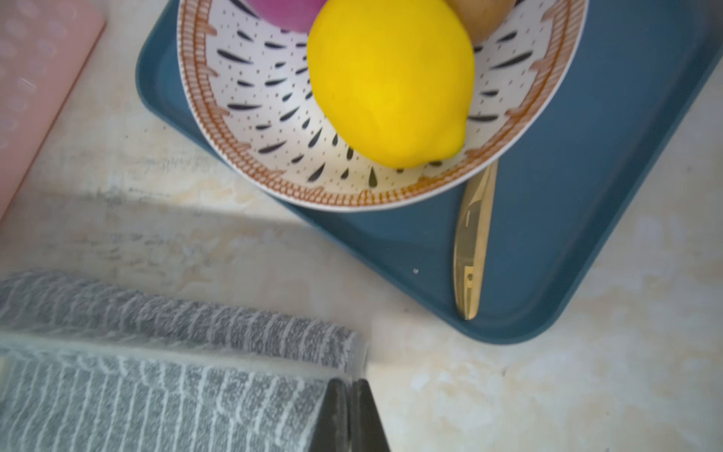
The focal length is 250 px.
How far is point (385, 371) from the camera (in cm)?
14.9
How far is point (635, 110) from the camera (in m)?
0.140
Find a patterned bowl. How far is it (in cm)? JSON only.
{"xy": [242, 129], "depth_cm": 14.8}
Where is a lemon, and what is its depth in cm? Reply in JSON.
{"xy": [391, 82], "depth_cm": 9.9}
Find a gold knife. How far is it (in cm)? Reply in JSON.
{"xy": [473, 242], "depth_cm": 14.1}
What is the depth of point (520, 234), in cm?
14.3
